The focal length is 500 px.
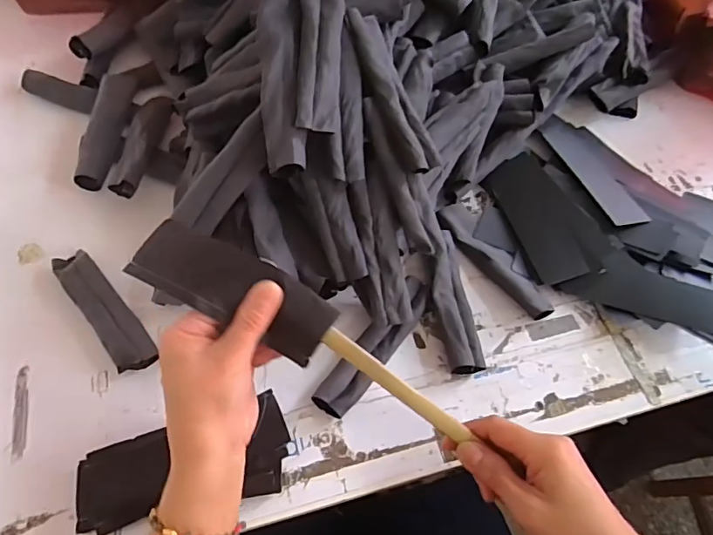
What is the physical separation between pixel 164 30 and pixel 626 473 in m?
1.080

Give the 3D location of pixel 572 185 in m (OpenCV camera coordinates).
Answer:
(0.236, -0.090, 0.552)

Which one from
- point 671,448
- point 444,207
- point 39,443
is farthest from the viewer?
point 671,448

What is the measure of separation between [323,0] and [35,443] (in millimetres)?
435

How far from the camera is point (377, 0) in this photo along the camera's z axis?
1.521ft

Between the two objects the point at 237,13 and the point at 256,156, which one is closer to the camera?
the point at 256,156

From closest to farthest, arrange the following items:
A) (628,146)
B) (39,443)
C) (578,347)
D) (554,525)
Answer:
1. (554,525)
2. (39,443)
3. (578,347)
4. (628,146)

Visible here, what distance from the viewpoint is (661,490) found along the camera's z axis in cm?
105.9

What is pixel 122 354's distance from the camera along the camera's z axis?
0.440 meters

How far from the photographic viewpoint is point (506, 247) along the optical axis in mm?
520

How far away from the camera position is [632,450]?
942 millimetres

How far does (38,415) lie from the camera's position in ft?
1.403

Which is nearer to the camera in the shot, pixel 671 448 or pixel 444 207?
pixel 444 207

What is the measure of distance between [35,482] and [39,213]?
27.3cm

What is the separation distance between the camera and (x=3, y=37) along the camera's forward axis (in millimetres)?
666

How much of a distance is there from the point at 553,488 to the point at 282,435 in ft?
0.688

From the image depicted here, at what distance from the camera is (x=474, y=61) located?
573 millimetres

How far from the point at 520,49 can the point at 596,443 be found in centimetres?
79.6

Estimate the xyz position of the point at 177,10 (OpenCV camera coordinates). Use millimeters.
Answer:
(-203, -291, 572)

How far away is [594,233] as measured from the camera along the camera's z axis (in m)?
0.503

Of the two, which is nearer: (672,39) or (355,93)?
(355,93)

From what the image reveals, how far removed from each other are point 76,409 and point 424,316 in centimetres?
31.8

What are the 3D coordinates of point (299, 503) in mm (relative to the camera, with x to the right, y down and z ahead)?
(-45, 187, 400)
